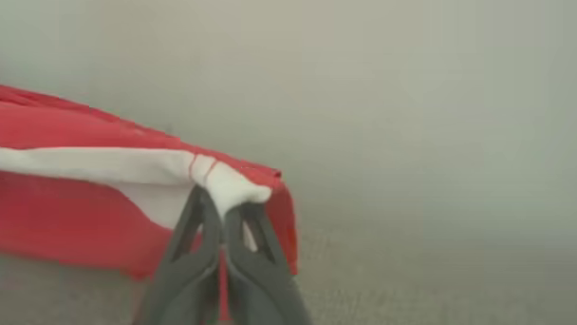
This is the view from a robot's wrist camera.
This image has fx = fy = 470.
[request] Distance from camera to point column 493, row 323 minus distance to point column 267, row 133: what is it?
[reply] -216 millimeters
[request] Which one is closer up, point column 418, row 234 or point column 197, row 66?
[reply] point column 418, row 234
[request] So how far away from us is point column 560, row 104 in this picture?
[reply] 369 millimeters
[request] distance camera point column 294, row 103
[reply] 437 millimeters
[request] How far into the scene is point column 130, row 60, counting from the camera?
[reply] 465 millimeters
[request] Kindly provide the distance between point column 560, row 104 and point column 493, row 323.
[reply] 204 millimeters
